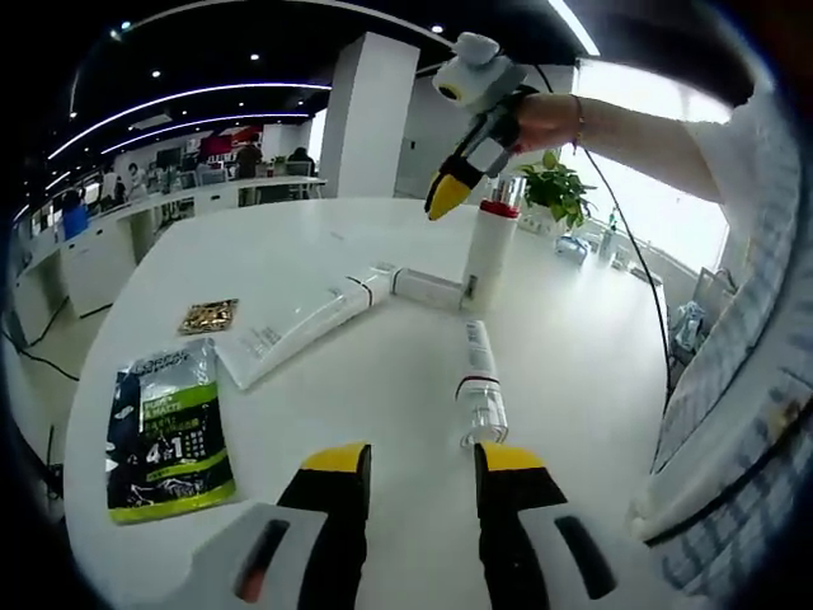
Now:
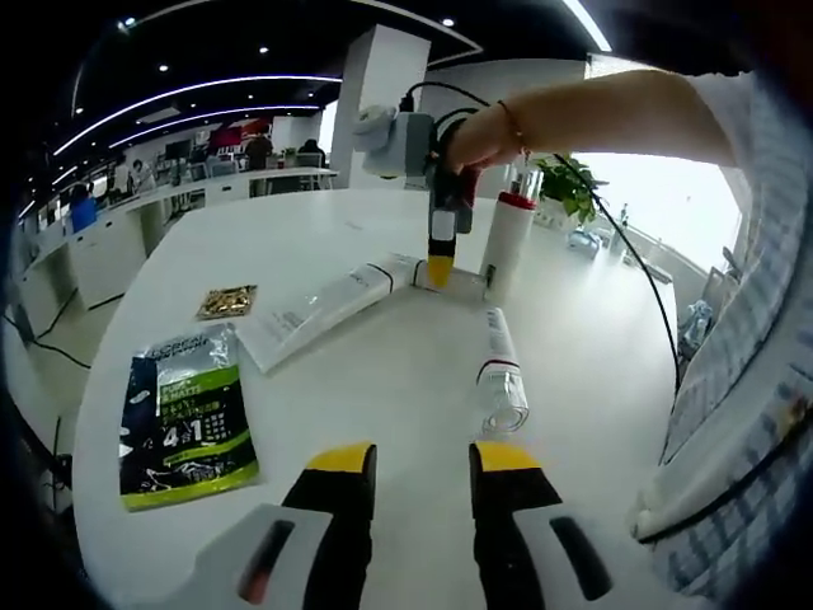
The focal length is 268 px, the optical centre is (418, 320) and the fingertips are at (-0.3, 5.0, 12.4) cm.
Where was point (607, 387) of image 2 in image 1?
[596, 394]
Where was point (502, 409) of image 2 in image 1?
[480, 428]
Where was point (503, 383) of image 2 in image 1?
[482, 400]
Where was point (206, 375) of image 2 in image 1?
[186, 392]
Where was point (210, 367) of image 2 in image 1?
[190, 384]
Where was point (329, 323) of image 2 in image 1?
[309, 337]
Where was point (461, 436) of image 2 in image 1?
[441, 452]
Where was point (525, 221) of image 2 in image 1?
[508, 230]
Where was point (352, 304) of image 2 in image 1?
[332, 318]
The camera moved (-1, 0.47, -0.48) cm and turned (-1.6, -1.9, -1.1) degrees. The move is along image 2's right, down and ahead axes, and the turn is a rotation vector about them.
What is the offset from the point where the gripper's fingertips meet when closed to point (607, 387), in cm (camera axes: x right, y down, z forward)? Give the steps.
Same point in image 1: (596, 394)
Lens distortion: too large to triangulate
Depth by eye: about 21.0 cm
Right of the camera: about 18.6 cm
Down from the camera: about 6.6 cm
Offset = (right, down, depth) - fingertips = (18.6, 6.6, 21.0) - (-0.3, 5.0, 12.4) = (18.9, 1.6, 8.6) cm
Is that point where the fingertips would close? no
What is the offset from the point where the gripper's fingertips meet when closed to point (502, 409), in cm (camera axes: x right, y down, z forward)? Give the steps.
Same point in image 1: (480, 428)
Lens distortion: too large to triangulate
Depth by eye: about 15.1 cm
Right of the camera: about 5.1 cm
Down from the camera: about 5.5 cm
Offset = (right, down, depth) - fingertips = (5.1, 5.5, 15.1) - (-0.3, 5.0, 12.4) = (5.4, 0.5, 2.7) cm
Is that point where the fingertips would close? no
